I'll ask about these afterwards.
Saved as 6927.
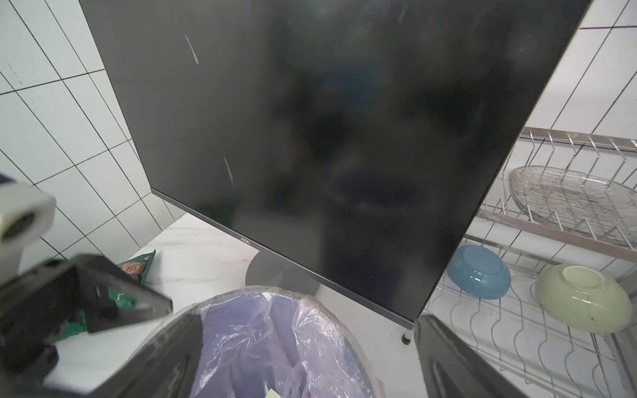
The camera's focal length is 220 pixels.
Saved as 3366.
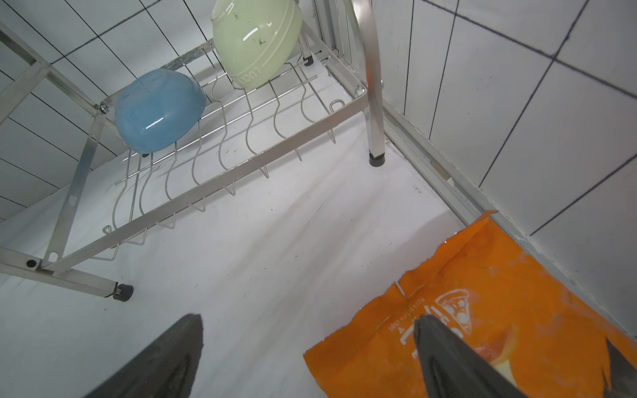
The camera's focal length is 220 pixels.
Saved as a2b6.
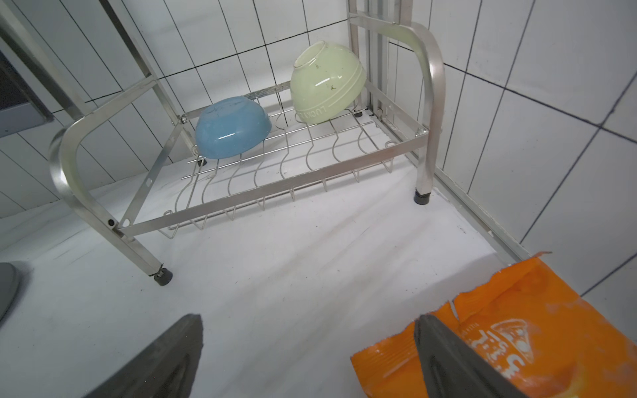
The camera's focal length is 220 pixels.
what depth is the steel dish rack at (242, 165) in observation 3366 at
Estimated at 7.0 inches.
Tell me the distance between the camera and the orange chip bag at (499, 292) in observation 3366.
It's 5.4 inches away.
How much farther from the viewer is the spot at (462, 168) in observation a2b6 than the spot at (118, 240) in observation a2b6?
The spot at (462, 168) in observation a2b6 is farther by 3.5 inches.
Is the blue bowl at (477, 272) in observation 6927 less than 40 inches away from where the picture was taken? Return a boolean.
true
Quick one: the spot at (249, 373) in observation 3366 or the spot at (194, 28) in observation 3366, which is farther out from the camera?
The spot at (194, 28) in observation 3366, I'd say.
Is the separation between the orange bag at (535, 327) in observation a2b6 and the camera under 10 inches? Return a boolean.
true
